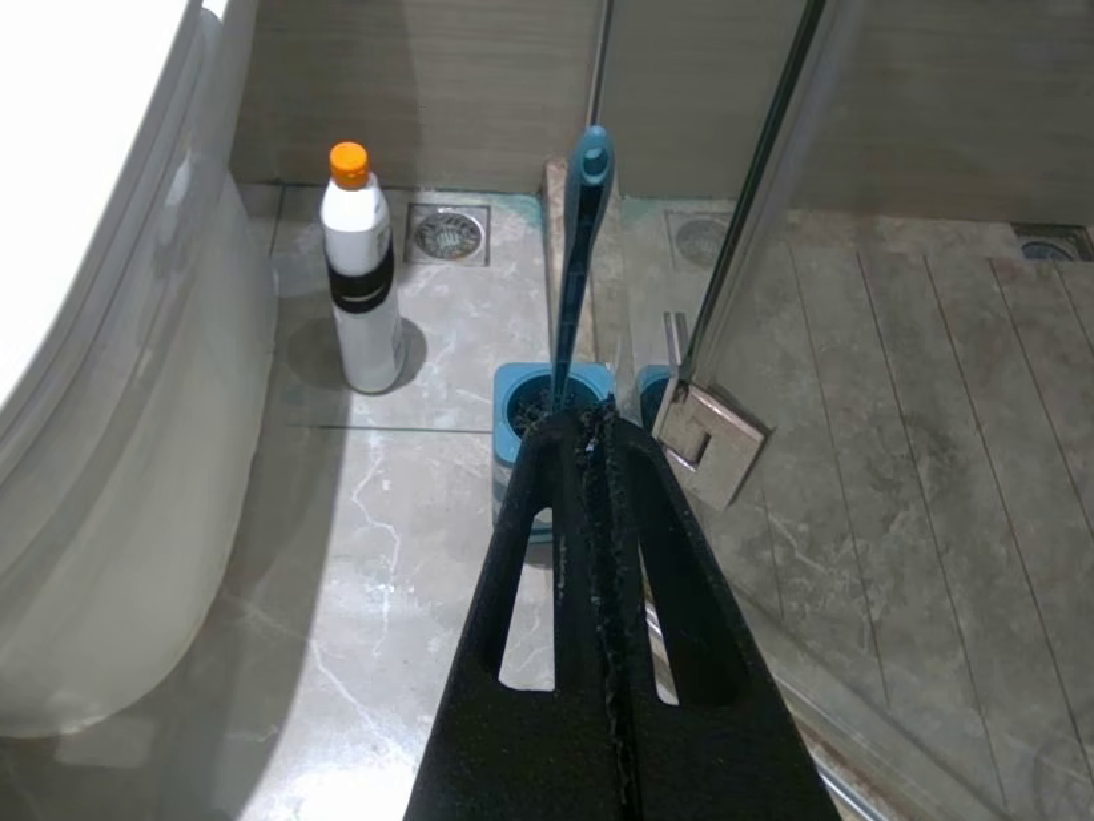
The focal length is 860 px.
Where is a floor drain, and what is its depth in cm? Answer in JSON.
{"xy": [449, 230], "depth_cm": 96.1}
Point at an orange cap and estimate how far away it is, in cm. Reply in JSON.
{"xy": [354, 168], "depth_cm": 65.7}
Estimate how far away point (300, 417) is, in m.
0.828
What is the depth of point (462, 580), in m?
0.755
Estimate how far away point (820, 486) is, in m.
0.468
